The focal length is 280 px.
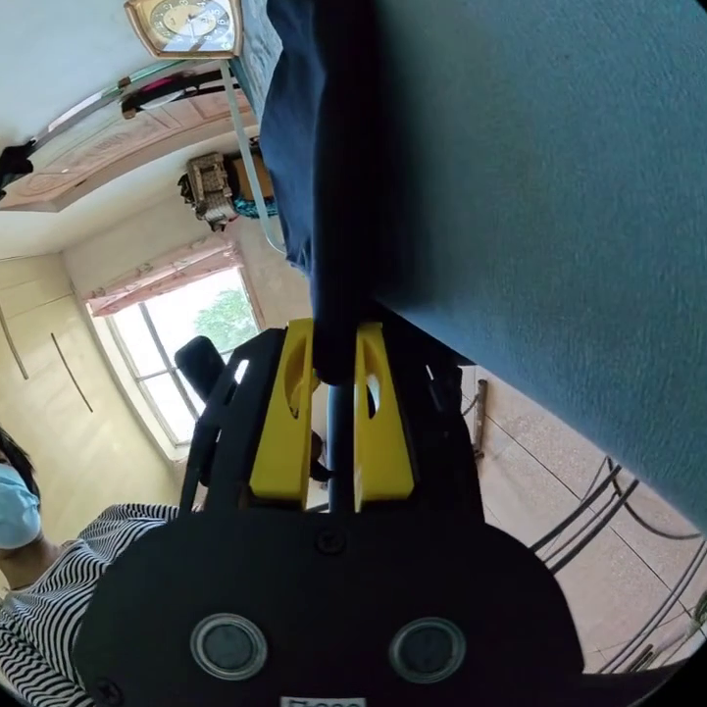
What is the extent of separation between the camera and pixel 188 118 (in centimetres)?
198.7

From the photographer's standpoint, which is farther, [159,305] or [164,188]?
[159,305]

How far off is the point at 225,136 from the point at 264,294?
10.343ft

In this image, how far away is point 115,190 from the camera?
2572 millimetres

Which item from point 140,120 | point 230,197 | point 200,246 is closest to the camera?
point 140,120

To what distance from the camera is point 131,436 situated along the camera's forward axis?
4.94 meters

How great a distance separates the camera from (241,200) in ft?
11.20

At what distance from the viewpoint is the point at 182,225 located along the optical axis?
4.16 metres

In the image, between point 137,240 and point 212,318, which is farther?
point 212,318

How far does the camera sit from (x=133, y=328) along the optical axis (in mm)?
4832

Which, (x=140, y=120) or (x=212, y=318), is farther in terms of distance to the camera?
(x=212, y=318)

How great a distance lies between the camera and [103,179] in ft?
7.11

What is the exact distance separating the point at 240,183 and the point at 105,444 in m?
5.55

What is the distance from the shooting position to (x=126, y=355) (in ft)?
16.30

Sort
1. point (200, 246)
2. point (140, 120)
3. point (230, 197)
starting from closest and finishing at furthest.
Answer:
point (140, 120) → point (230, 197) → point (200, 246)

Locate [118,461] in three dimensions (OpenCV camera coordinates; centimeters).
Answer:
(-482.9, 238.1, 424.5)

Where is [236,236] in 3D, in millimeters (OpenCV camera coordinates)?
(-2207, -2198, 4654)

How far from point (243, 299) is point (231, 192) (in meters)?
2.48

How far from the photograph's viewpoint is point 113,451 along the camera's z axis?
419.3cm

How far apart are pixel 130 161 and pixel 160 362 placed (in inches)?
173.16

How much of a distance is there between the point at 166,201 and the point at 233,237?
4.938 ft

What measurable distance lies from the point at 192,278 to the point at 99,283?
82.95 inches

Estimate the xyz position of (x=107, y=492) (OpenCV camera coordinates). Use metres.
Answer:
(-4.627, 2.820, 3.620)
